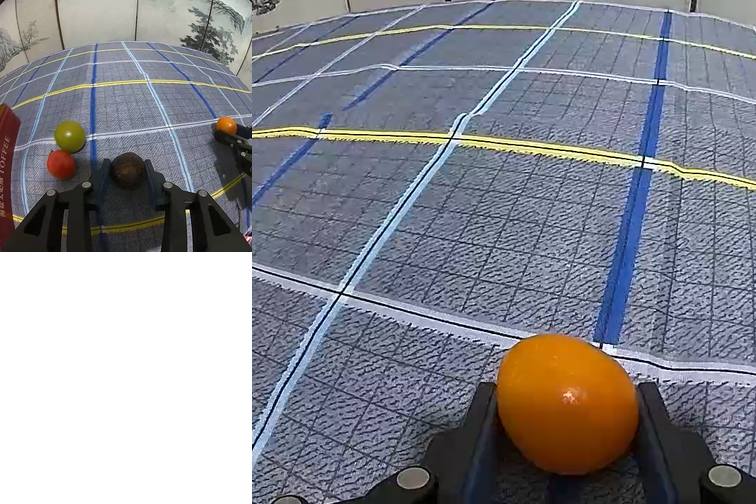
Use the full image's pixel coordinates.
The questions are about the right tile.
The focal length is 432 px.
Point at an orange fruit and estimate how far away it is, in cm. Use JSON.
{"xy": [568, 402], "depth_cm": 9.6}
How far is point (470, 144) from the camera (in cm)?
21.9
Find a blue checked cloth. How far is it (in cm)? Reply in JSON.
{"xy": [638, 231], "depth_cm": 17.4}
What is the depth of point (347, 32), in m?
0.413
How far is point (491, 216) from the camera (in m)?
0.181
